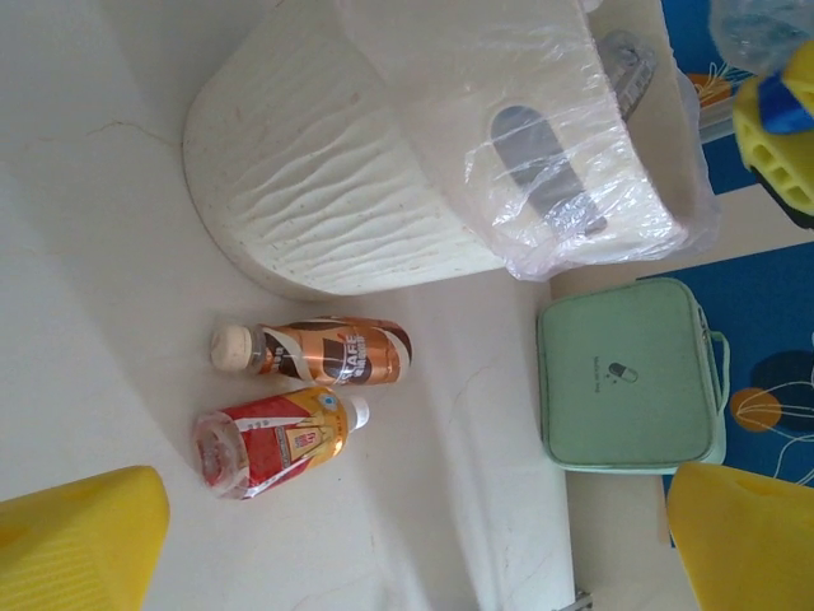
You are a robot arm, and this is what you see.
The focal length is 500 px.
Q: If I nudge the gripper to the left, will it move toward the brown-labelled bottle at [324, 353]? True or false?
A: True
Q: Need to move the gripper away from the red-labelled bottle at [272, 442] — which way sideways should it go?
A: Right
